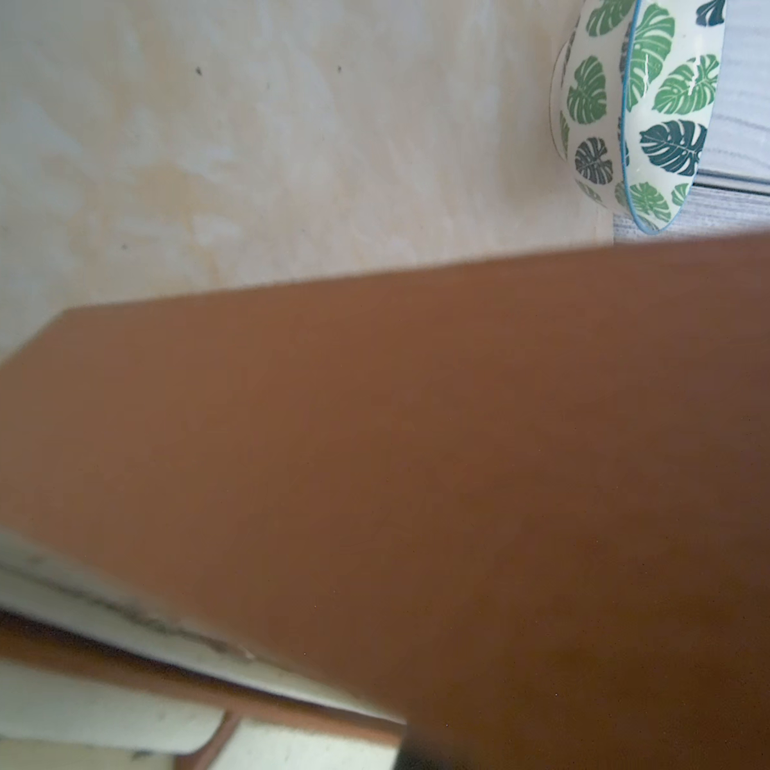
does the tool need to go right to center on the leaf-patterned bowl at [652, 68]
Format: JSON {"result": true}
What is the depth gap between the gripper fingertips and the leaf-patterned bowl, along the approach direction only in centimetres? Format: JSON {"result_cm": 21.7}
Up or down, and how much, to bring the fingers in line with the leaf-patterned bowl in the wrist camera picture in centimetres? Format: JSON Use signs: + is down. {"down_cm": -13.5}
